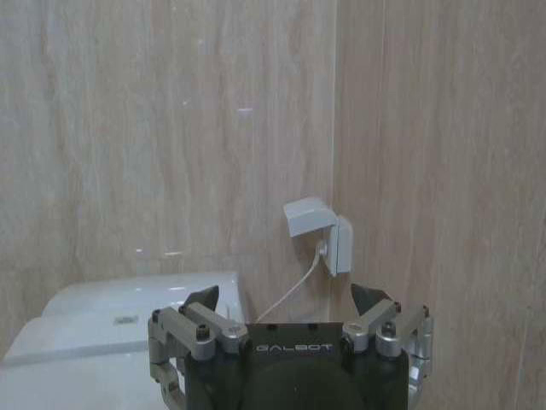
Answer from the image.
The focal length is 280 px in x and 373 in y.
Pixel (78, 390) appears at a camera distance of 0.42 m.
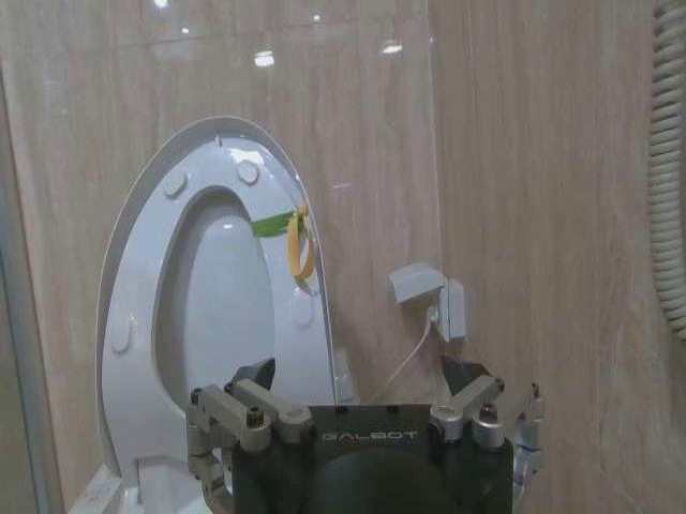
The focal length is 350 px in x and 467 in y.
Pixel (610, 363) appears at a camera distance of 0.39 m.
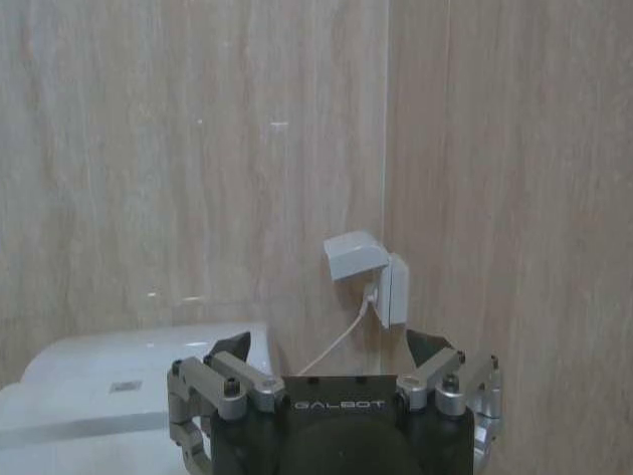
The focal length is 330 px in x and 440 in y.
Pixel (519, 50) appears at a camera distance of 0.36 m.
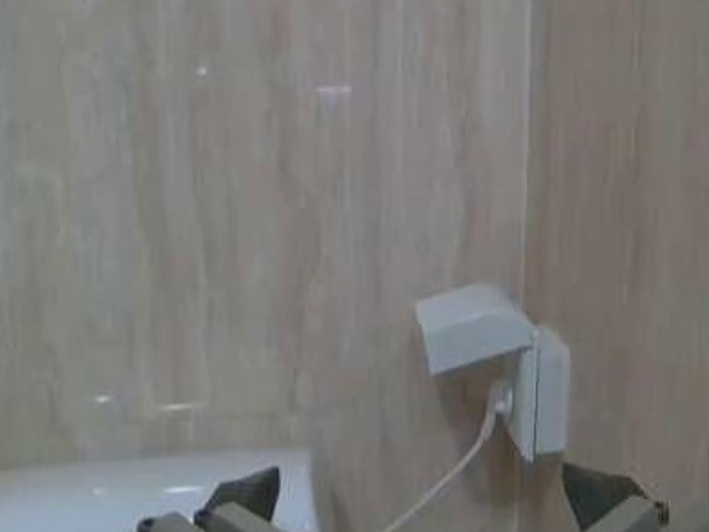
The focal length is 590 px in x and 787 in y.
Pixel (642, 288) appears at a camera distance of 0.48 m.
